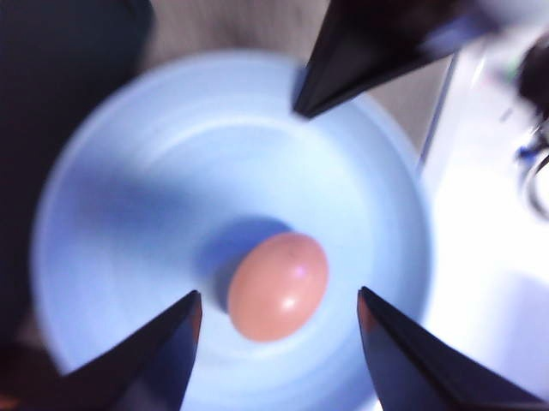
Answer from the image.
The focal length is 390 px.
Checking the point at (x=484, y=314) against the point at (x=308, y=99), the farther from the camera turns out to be the point at (x=484, y=314).
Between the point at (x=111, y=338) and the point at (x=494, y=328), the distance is 0.282 m.
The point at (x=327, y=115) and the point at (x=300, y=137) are 0.024 m apart.
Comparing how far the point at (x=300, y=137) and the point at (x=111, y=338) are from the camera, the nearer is the point at (x=111, y=338).
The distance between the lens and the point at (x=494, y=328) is 0.314 m.
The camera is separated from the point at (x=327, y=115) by 0.270 m.
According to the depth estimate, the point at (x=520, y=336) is 0.318 m from the camera.
